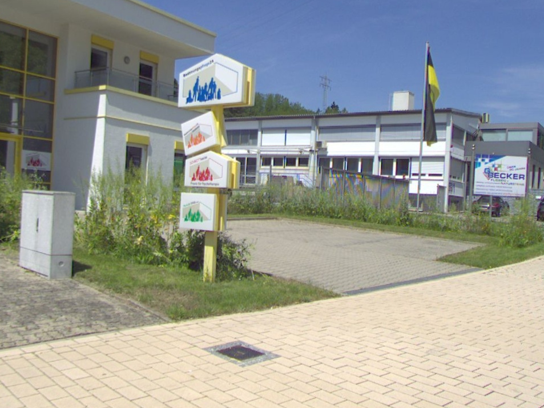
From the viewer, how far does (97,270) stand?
7880 mm

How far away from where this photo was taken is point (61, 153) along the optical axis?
1972 centimetres

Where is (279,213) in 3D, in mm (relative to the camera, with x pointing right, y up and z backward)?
(278, -364, -22393)

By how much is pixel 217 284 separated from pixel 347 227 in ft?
40.6

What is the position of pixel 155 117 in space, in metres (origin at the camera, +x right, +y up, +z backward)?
(-4.29, 3.07, -20.55)

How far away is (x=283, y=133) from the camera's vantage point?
4561 cm

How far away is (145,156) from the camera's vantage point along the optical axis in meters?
20.4

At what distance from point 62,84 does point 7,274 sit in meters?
14.0

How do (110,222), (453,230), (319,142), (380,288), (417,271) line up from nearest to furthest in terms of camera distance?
(380,288) < (110,222) < (417,271) < (453,230) < (319,142)

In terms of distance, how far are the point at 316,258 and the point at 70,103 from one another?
12306 mm

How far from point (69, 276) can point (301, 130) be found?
125 feet

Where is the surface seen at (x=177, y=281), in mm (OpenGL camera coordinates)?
(-1281, -998, -7590)

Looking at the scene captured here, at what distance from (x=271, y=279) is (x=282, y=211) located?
14.6m

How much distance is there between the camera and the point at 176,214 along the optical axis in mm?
8696

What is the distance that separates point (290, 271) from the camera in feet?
31.3

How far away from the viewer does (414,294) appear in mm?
8286

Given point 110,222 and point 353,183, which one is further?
point 353,183

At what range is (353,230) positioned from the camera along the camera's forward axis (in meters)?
18.3

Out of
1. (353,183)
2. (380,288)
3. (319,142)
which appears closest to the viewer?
(380,288)

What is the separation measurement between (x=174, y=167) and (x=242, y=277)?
1.88 metres

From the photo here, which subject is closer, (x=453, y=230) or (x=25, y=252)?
(x=25, y=252)

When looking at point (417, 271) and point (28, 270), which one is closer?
point (28, 270)

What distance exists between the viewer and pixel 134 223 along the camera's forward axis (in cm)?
920
